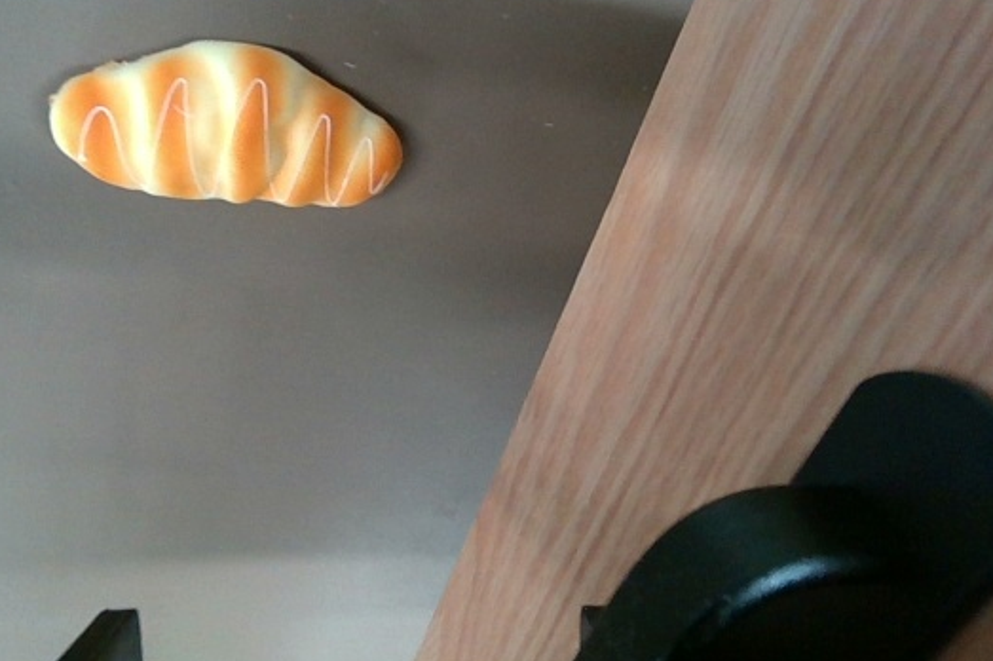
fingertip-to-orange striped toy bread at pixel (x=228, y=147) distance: 179 mm.
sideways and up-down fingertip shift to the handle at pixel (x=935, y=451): Right: 81 mm and up: 49 mm.
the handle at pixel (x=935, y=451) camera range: 96 mm.
